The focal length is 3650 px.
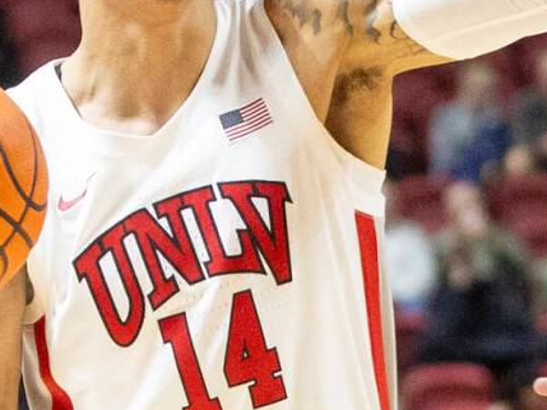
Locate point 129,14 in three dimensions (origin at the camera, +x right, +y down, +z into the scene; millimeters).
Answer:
(-280, -371, 7099)

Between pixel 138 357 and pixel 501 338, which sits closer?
pixel 138 357

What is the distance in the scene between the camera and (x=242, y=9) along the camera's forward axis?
724cm

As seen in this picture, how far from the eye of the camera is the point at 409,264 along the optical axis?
18.6 m

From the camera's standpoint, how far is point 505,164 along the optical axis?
20023 millimetres

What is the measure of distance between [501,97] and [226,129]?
1473 centimetres

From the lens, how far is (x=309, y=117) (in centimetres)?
684

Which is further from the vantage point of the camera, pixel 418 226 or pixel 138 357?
pixel 418 226

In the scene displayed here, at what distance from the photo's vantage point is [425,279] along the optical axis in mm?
18516

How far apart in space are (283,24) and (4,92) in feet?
2.11

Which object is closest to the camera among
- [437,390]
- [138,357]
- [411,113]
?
[138,357]

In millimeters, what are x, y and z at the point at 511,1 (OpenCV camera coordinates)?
(417, -356, 6373)

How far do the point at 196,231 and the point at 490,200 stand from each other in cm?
1323

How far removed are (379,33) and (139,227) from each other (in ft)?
1.87

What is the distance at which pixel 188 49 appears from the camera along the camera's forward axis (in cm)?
709

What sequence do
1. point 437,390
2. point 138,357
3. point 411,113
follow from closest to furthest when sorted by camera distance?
point 138,357
point 437,390
point 411,113

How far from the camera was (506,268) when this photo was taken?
18.1 meters

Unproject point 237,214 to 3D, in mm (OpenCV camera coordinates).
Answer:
(-65, 17, 6673)

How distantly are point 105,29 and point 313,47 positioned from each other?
0.50m

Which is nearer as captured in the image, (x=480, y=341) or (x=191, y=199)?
(x=191, y=199)

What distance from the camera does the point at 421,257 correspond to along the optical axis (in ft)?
61.0

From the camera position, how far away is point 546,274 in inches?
741

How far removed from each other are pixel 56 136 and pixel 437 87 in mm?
15056
